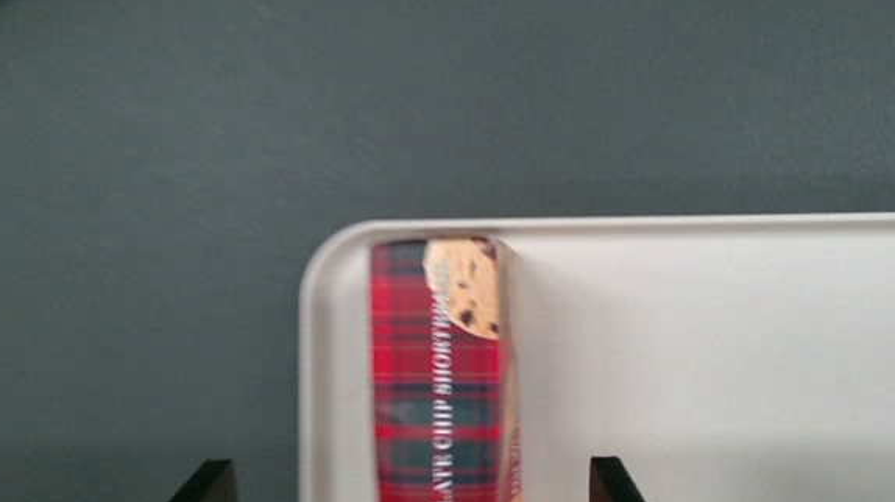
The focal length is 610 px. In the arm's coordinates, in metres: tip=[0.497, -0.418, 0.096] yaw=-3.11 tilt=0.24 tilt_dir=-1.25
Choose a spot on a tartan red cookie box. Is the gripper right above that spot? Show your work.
Tartan red cookie box: pixel (442, 431)
Where the gripper would land: (408, 460)
Offset right in the picture ≈ 0.009 m
Offset up in the picture ≈ 0.009 m
Picture right, in the arm's axes = (cos(yaw), sin(yaw)) = (cos(-3.11), sin(-3.11)) = (-1.000, -0.032)
Picture up, in the arm's axes = (-sin(yaw), cos(yaw)) = (0.032, -1.000)
Move = offset right * picture right + offset up * picture up = 0.009 * (-1.000, -0.032) + 0.009 * (0.032, -1.000) = (-0.009, -0.009) m
Target = tip + move = (0.497, -0.418) + (-0.009, -0.009) = (0.488, -0.427) m
Distance to move = sqrt((-0.009)^2 + (-0.009)^2) = 0.013 m
Lined up (within 0.02 m)? 0.013 < 0.02, so yes
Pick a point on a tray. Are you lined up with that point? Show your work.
Tray: pixel (730, 399)
Where the gripper would land: (408, 460)
Offset right in the picture ≈ 0.119 m
Offset up in the picture ≈ 0.003 m
Picture right, in the arm's axes = (cos(yaw), sin(yaw)) = (cos(-3.11), sin(-3.11)) = (-1.000, -0.032)
Picture up, in the arm's axes = (-sin(yaw), cos(yaw)) = (0.032, -1.000)
Move = offset right * picture right + offset up * picture up = 0.119 * (-1.000, -0.032) + 0.003 * (0.032, -1.000) = (-0.119, -0.007) m
Target = tip + move = (0.497, -0.418) + (-0.119, -0.007) = (0.378, -0.425) m
Distance to move = sqrt((-0.119)^2 + (-0.007)^2) = 0.119 m
Lined up (within 0.02 m)? 0.119 >= 0.02, so no
